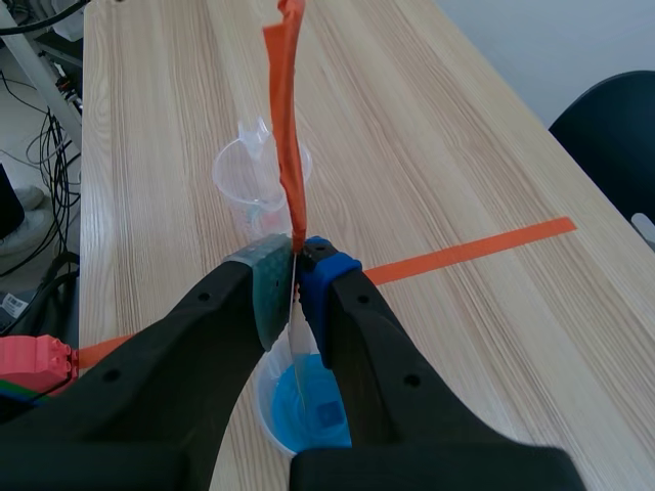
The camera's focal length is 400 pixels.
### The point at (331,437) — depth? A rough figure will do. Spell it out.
thirteen inches

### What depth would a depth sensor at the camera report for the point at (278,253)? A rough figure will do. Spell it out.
four inches

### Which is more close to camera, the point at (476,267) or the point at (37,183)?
the point at (476,267)

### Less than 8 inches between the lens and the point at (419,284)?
no

